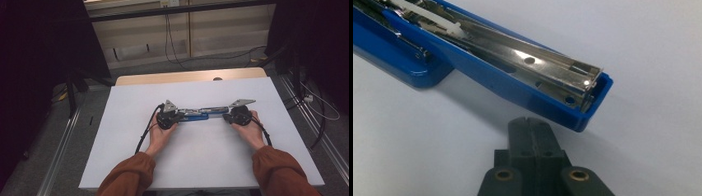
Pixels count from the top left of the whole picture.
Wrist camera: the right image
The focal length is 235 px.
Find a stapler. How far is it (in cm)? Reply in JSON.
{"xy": [455, 49], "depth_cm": 10.4}
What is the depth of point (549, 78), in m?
0.087
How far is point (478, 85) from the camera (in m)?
0.134
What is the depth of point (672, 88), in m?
0.133
